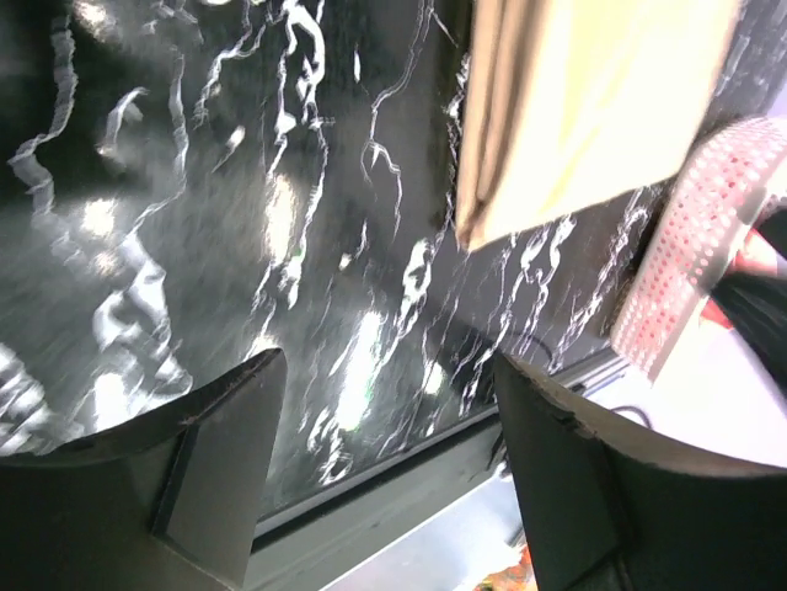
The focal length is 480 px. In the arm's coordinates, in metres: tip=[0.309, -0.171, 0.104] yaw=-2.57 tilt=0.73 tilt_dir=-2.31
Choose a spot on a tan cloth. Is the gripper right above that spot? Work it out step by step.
Tan cloth: at (588, 92)
Going straight down, the gripper lands at: (243, 232)
Error right in the image ≈ 0.191 m
Error up in the image ≈ 0.033 m
Image right, in the arm's axes = (cos(yaw), sin(yaw)) = (cos(-2.57), sin(-2.57)) = (-0.841, -0.541)
Image up, in the arm's axes = (-sin(yaw), cos(yaw)) = (0.541, -0.841)
Move = error right × image right + error up × image up = 0.191 × (-0.841, -0.541) + 0.033 × (0.541, -0.841) = (-0.143, -0.131) m
Goal = tip + move = (0.309, -0.171) + (-0.143, -0.131) = (0.166, -0.302) m
Distance to move = √((-0.143)² + (-0.131)²) = 0.194 m
Lined up (within 0.02 m)? 0.194 ≥ 0.02, so no
